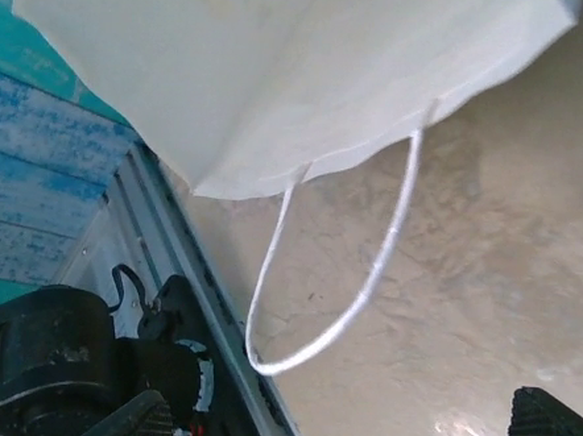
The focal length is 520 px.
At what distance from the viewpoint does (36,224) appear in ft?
2.017

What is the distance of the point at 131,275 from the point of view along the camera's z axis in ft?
1.527

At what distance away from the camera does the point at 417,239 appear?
0.290 metres

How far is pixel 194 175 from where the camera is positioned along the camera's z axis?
305 mm

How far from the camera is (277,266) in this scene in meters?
0.370

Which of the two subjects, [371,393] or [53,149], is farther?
[53,149]

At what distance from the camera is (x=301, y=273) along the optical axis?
13.81 inches

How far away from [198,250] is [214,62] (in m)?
0.185

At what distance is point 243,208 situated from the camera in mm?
421

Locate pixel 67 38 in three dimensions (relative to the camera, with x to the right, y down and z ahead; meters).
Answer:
(-0.109, -0.087, 0.264)

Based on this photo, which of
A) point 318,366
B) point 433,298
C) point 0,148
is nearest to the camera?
point 433,298

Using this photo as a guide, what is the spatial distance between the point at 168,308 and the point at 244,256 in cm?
9.1

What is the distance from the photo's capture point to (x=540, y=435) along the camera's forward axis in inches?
3.04

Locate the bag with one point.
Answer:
(307, 48)

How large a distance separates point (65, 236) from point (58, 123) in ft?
0.488

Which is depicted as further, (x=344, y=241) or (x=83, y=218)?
(x=83, y=218)

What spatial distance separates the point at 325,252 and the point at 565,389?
0.169 metres

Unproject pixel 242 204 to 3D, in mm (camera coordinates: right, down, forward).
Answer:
(-39, -10, 424)
